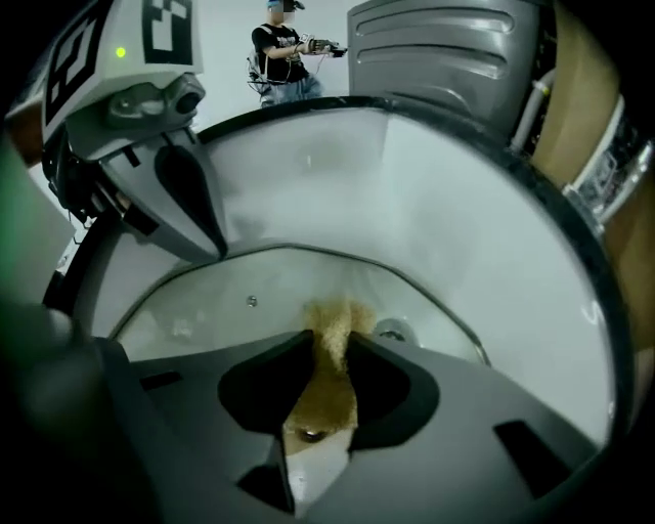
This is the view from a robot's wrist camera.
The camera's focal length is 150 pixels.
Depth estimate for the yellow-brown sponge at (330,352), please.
10.0 cm
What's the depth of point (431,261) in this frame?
15.2 cm
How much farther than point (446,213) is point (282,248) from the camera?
4.7 cm
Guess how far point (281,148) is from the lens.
14.3 cm
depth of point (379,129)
15.3 cm
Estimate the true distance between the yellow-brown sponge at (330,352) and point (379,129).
24.0 cm
